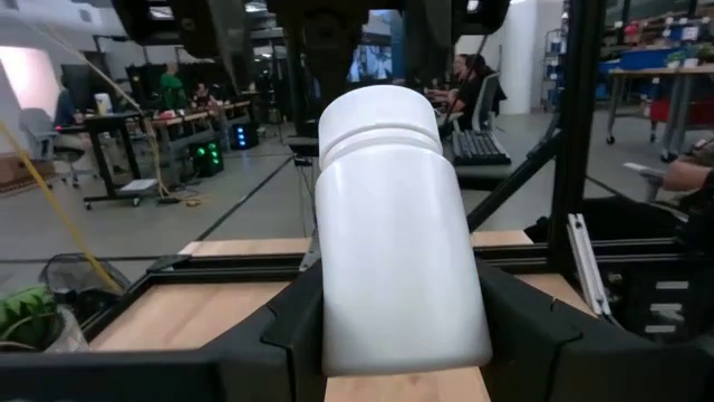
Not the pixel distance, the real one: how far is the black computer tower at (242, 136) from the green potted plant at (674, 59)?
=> 545.2 centimetres
